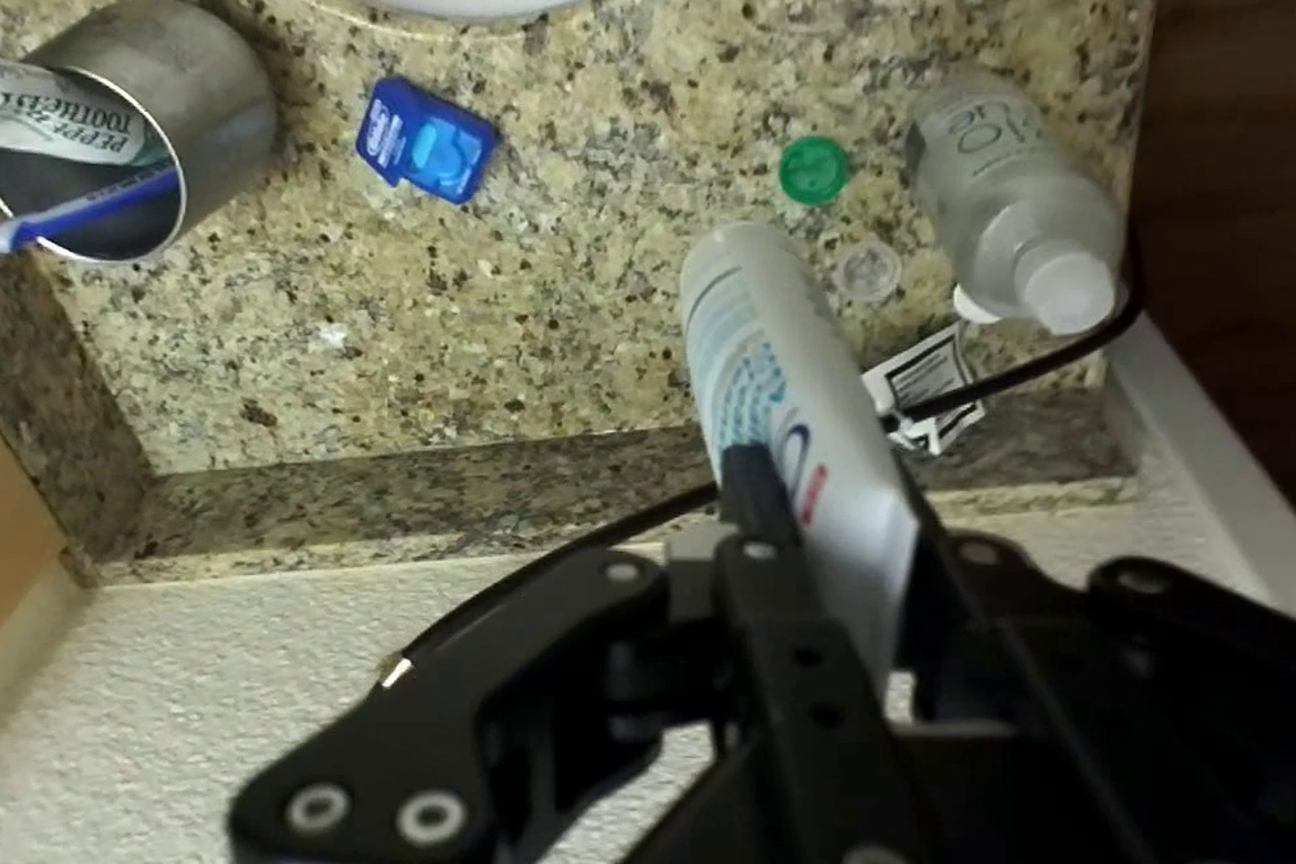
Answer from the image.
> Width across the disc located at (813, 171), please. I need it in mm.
33 mm
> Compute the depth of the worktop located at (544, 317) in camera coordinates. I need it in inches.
20.3 in
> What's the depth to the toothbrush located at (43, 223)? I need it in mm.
376 mm
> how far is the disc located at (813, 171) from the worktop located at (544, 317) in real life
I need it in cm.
16.1 cm
